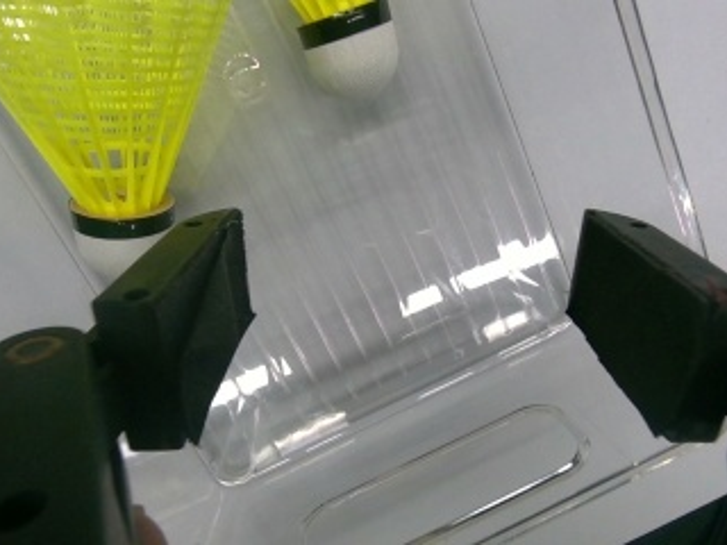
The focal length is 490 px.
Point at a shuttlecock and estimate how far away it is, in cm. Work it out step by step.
Position in the image: (346, 32)
Endpoints: (305, 49), (398, 49)
Apparent span = 398 - 305 = 93 px
True span ≈ 2.6 cm
Depth = focal length * true span / apparent span = 490 * 2.6 / 93 = 13.7 cm
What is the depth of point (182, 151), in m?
0.157
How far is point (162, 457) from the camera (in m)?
0.180
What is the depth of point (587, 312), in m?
0.108
